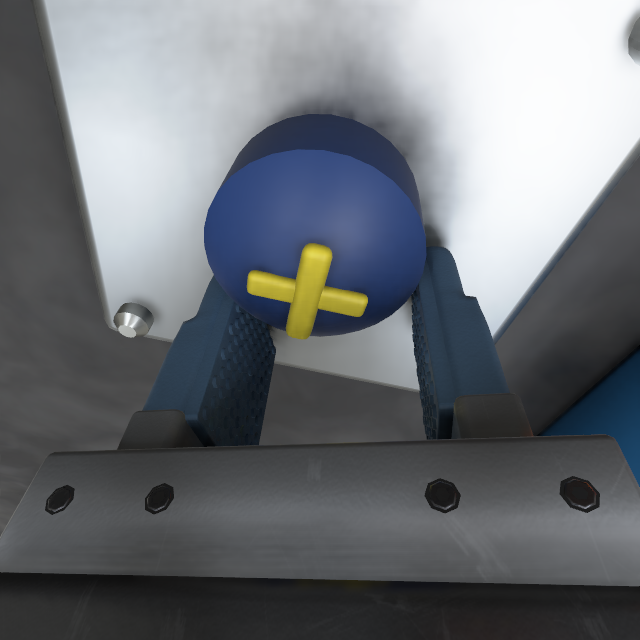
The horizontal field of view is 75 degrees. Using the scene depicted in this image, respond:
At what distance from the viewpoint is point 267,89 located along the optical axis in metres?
0.09

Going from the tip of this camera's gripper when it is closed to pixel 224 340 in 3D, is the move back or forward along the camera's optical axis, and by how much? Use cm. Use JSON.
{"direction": "back", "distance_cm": 2.9}

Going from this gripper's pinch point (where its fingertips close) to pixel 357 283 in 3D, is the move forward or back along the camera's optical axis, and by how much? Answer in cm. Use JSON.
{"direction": "back", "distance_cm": 4.3}

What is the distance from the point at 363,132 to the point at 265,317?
0.05 meters

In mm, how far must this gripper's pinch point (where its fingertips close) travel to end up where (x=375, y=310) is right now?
34

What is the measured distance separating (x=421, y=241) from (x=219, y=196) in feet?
0.15

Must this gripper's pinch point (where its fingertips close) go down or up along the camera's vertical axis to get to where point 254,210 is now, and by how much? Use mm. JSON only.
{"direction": "up", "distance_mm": 18}

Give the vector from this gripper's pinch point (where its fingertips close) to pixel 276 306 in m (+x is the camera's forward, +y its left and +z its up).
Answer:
(-0.037, 0.015, -0.001)

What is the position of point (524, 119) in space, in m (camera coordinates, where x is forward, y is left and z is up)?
(0.091, -0.045, 0.044)

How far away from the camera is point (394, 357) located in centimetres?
15.0

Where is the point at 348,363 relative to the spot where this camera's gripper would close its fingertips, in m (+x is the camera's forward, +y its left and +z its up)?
(0.023, -0.006, -0.021)

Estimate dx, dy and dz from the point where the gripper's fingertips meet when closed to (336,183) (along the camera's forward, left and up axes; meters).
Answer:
(-0.051, 0.002, 0.022)

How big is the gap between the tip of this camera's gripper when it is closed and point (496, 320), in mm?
52

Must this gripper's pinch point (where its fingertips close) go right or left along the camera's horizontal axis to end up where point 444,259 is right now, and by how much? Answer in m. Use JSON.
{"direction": "right", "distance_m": 0.027}

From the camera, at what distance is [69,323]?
172 mm

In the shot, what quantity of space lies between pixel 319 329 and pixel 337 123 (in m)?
0.05

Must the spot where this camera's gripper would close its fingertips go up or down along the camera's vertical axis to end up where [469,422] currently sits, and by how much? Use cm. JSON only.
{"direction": "down", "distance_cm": 2.2}

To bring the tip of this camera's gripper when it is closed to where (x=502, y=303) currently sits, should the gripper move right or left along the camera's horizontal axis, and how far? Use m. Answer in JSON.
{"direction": "right", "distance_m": 0.051}

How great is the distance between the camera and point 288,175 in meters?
0.08

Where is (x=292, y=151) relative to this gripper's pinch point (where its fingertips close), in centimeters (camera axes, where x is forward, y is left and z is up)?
(-5.0, 1.0, 2.8)
